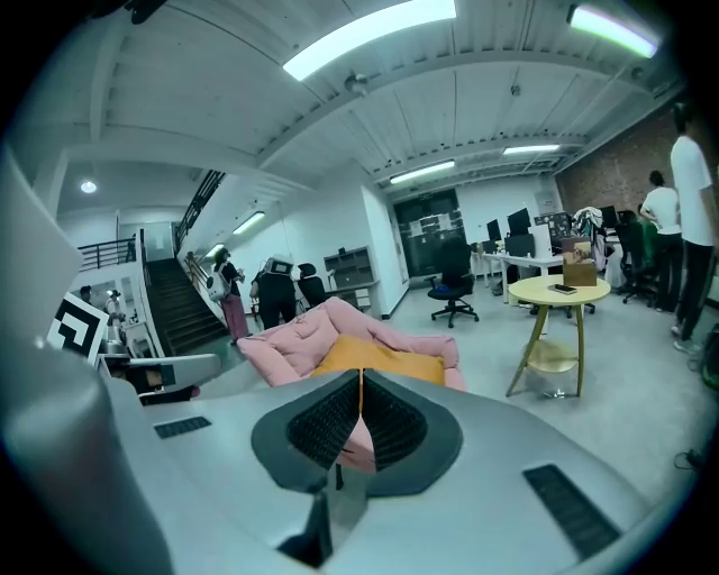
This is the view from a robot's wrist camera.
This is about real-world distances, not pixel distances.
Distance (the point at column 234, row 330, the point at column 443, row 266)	3.26 m.
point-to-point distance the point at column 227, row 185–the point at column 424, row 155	3.48 m.
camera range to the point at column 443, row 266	2.28 m.
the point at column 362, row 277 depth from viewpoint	2.73 m.
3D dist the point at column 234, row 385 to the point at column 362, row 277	2.23 m.
